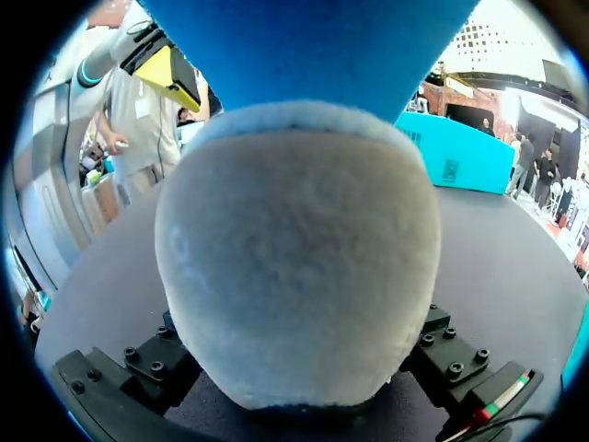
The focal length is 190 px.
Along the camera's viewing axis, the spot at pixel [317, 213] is 40 millimeters out.
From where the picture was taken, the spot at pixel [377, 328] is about 42 millimeters away.
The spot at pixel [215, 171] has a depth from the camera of 39 millimeters.
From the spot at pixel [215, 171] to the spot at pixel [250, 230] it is 16 millimeters.
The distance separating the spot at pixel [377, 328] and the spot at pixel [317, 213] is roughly 32 millimeters.
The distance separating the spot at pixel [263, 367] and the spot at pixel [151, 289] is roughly 165 millimeters.
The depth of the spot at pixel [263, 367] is 38 millimeters.
